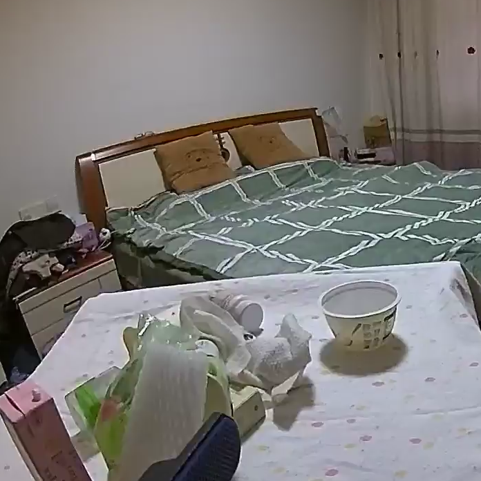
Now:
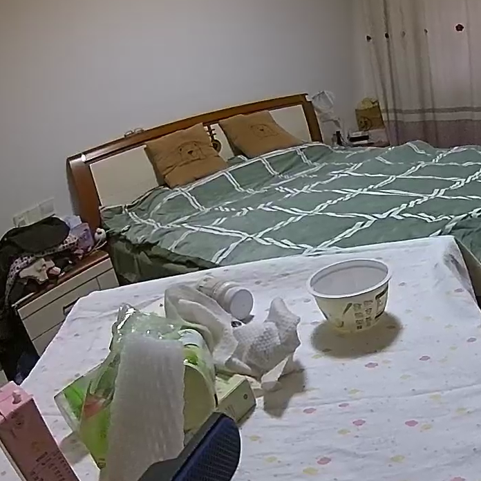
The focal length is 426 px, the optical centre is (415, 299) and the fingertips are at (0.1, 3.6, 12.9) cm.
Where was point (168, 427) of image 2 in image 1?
[186, 435]
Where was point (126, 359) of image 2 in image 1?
[147, 367]
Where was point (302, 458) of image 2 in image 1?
[309, 470]
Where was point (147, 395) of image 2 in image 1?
[167, 403]
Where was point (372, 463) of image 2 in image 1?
[377, 477]
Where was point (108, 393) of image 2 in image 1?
[127, 398]
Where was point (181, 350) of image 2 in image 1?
[204, 361]
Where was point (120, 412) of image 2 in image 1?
[138, 417]
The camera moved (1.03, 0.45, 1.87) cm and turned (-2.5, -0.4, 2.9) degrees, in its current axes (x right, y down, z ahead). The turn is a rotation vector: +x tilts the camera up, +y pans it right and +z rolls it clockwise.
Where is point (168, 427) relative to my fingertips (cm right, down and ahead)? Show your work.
Match in image 1: (186, 435)
Lens distortion: too large to triangulate
Depth by eye ~ 20.6 cm
Right of the camera ~ -14.1 cm
Down from the camera ~ 7.4 cm
Offset = (right, down, depth) - fingertips = (-14.1, 7.4, 20.6) - (0.1, 3.6, 12.9) = (-14.2, 3.8, 7.7) cm
If I closed now, would that point be between the fingertips? no
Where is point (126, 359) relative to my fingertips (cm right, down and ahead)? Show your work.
Match in image 1: (147, 367)
Lens distortion: too large to triangulate
Depth by eye ~ 22.5 cm
Right of the camera ~ -18.5 cm
Down from the camera ~ 3.9 cm
Offset = (right, down, depth) - fingertips = (-18.5, 3.9, 22.5) - (0.1, 3.6, 12.9) = (-18.6, 0.3, 9.6) cm
If I closed now, would that point be between the fingertips? no
